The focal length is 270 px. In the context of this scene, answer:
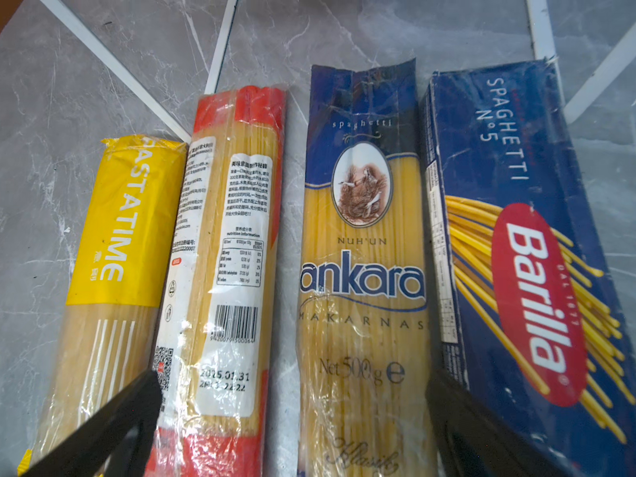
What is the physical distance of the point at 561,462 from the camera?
0.367 feet

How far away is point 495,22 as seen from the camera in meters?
0.224

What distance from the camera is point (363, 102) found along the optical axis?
194mm

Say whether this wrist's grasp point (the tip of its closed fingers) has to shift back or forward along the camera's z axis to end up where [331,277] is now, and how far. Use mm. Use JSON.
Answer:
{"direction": "forward", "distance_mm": 64}

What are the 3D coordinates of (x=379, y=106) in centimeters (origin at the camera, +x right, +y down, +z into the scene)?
(4.2, -8.7, 19.1)

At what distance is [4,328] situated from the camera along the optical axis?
9.47 inches

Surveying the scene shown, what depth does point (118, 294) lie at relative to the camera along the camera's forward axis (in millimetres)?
188

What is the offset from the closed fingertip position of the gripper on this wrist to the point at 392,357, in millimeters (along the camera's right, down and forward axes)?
(45, 10, 49)

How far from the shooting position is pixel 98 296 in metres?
0.187

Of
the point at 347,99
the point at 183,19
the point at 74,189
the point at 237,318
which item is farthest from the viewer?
the point at 183,19

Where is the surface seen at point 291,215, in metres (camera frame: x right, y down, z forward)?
(-0.022, -0.018, 0.213)

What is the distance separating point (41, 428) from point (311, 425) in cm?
18.5

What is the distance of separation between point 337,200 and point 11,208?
390 mm

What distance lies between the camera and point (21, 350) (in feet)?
0.754

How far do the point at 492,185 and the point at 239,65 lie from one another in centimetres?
25.7

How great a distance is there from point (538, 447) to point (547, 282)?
0.063 metres

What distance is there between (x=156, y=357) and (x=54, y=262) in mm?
184

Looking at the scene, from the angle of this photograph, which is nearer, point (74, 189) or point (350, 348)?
point (350, 348)

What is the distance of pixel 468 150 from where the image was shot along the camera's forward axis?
16.0 cm

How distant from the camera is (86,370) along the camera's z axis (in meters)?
0.171

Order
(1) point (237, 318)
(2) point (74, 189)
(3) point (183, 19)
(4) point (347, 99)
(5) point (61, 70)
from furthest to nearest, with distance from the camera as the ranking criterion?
(5) point (61, 70) > (3) point (183, 19) > (2) point (74, 189) > (4) point (347, 99) > (1) point (237, 318)

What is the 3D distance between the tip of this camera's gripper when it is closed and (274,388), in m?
0.099

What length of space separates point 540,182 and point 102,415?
20.1cm

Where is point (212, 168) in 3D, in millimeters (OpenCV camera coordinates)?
(-83, -51, 202)

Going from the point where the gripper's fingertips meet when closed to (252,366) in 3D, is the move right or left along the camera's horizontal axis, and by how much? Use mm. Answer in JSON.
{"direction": "left", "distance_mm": 34}

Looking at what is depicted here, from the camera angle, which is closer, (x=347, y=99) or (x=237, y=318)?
(x=237, y=318)

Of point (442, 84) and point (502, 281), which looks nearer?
point (502, 281)
